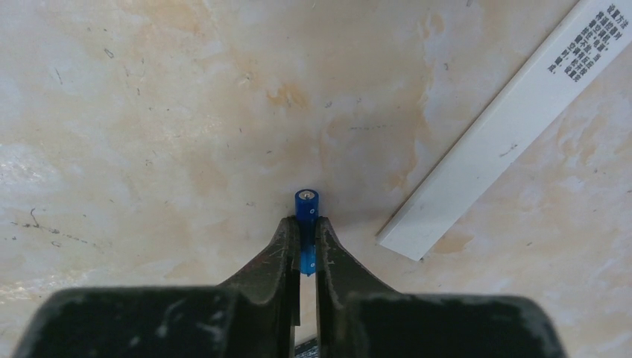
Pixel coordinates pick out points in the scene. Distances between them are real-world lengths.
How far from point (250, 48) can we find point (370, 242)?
10.4cm

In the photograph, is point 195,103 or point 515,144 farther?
point 515,144

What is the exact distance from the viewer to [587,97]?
136 mm

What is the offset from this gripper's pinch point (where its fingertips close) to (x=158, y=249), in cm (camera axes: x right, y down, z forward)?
(-7.0, 1.2, 0.1)

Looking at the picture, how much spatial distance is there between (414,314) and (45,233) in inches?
6.60

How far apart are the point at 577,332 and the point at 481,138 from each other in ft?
0.620

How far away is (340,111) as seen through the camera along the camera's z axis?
0.417 ft

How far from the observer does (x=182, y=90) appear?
117 mm

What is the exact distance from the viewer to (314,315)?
185 millimetres

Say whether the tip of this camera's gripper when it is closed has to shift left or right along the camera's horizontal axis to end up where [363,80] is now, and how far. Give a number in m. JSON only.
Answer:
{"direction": "right", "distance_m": 0.022}

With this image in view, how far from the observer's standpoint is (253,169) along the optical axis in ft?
0.444

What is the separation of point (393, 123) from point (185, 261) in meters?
0.116

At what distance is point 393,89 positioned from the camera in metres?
0.125

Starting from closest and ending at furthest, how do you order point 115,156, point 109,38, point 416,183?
1. point 109,38
2. point 115,156
3. point 416,183

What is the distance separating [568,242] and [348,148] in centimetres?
14.3

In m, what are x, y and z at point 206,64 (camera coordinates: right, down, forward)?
(-0.039, -0.041, 0.113)

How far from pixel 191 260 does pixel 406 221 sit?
0.106 metres

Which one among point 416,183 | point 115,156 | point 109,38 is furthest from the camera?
point 416,183

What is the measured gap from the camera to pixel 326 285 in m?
0.077

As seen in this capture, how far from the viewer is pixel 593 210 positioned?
0.552ft

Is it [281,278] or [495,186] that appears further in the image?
[495,186]

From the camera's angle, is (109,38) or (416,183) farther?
(416,183)

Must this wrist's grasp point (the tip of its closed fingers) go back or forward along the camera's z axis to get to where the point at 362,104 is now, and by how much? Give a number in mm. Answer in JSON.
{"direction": "back", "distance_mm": 22}

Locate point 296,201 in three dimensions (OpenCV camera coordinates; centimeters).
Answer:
(-0.9, 0.9, 14.0)

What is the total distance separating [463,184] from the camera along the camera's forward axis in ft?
0.486

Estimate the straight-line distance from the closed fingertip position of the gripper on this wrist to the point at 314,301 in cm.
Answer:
5.6

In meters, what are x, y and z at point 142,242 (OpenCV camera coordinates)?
(-0.080, 0.028, 0.147)
